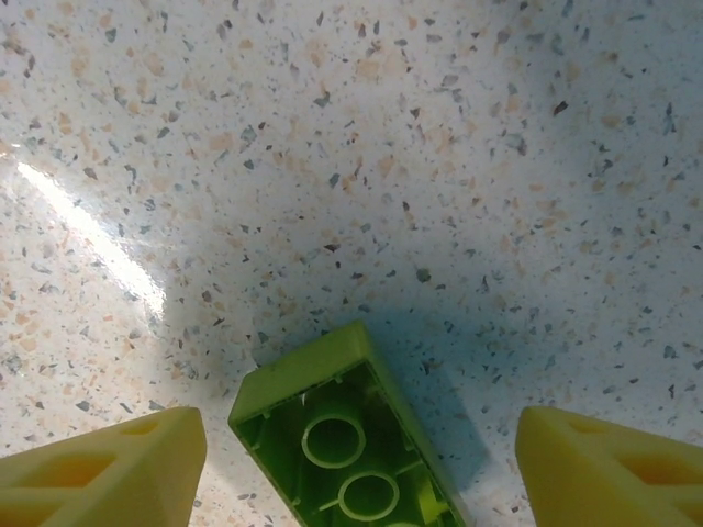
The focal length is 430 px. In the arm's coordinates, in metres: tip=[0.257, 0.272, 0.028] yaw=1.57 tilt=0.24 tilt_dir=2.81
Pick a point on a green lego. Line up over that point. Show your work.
Green lego: pixel (343, 441)
Spot straight below the gripper: (359, 427)
Gap right in the image ≈ -0.004 m
Gap up in the image ≈ -0.002 m
Image right, in the arm's axes = (cos(yaw), sin(yaw)) = (cos(1.57), sin(1.57)) = (0.001, 1.000)
Image up, in the arm's axes = (-sin(yaw), cos(yaw)) = (-1.000, 0.001)
Move = gap right × image right + gap up × image up = -0.004 × (0.001, 1.000) + (-0.002) × (-1.000, 0.001) = (0.002, -0.004) m
New position = tip + move = (0.257, 0.272) + (0.002, -0.004) = (0.259, 0.268) m
Length of the move = √(0.002² + (-0.004)²) = 0.004 m
Lined up to begin with (within 0.02 m)? 0.004 < 0.02, so yes
